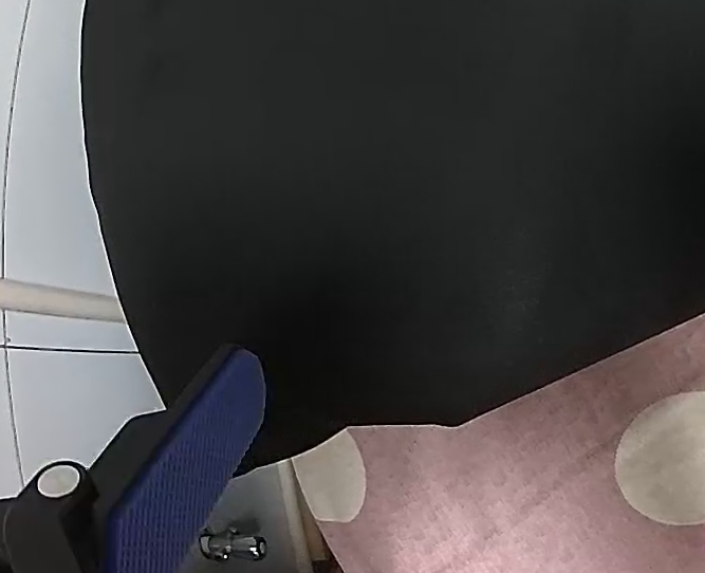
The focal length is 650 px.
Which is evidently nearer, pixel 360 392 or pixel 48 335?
pixel 360 392

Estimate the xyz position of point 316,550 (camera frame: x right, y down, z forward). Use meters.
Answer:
(-0.080, 0.431, 1.006)

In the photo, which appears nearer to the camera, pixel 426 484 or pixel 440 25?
pixel 440 25

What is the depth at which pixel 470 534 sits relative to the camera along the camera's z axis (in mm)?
304

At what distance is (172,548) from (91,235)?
64.6 centimetres

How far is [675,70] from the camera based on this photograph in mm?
165

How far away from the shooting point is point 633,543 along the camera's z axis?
27.8 centimetres

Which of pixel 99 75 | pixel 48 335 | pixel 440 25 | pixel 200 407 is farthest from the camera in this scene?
pixel 48 335

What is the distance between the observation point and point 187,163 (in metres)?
0.211

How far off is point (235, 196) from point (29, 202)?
1.572 ft

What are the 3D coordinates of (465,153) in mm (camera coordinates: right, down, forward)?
(32, -38, 180)

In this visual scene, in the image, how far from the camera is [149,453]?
9.0cm

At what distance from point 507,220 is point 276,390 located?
0.291 feet

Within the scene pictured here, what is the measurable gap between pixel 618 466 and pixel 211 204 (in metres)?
0.217

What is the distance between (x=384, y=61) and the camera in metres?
0.192

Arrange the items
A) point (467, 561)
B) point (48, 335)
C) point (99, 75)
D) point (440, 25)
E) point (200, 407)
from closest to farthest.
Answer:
point (200, 407) < point (440, 25) < point (99, 75) < point (467, 561) < point (48, 335)

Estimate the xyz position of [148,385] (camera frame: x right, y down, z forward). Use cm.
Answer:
(-24.7, 12.4, 74.7)

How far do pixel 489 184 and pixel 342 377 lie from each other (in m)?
0.073

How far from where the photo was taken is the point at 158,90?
22.3 cm

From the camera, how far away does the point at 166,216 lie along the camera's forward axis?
21.1 centimetres

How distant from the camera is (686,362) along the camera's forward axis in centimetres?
27.8

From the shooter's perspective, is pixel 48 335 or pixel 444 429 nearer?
pixel 444 429

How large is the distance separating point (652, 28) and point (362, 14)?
0.308 feet
